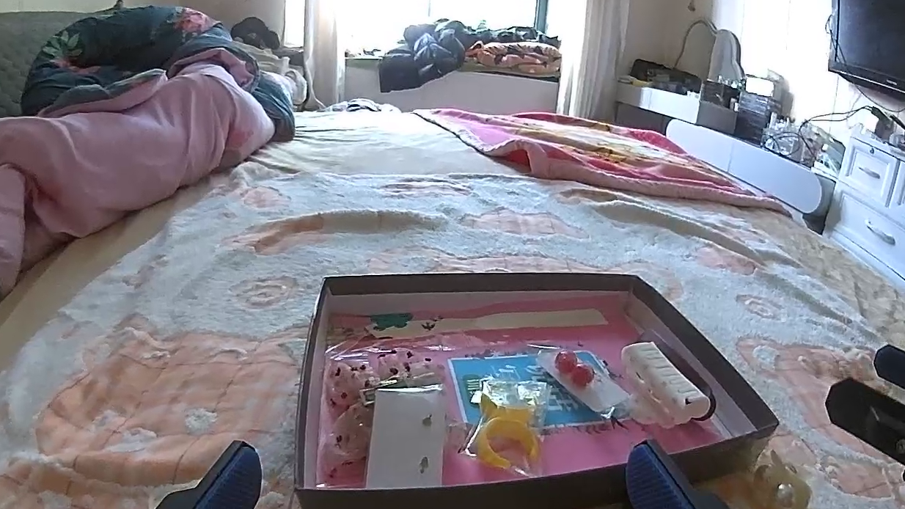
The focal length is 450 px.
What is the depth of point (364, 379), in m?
0.275
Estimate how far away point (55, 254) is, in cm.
47.7
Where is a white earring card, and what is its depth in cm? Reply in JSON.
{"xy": [405, 436], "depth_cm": 24.1}
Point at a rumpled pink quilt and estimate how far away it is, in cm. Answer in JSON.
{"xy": [75, 165], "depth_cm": 46.6}
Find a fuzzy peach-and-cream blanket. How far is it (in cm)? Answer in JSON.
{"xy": [163, 370], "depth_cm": 31.7}
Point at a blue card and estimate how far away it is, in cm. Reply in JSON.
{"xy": [559, 400], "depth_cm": 30.9}
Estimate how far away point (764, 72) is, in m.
1.698
